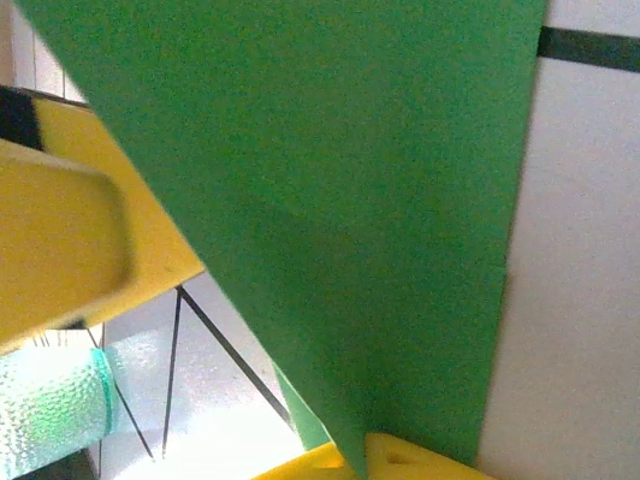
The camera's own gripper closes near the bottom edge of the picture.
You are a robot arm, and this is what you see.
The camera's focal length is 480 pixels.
Prompt: sideways and vertical correction to aim the gripper at the green paper at column 327, row 141? Reply in plain English.
Response: Adjust 0.6cm to the left and 6.0cm up.

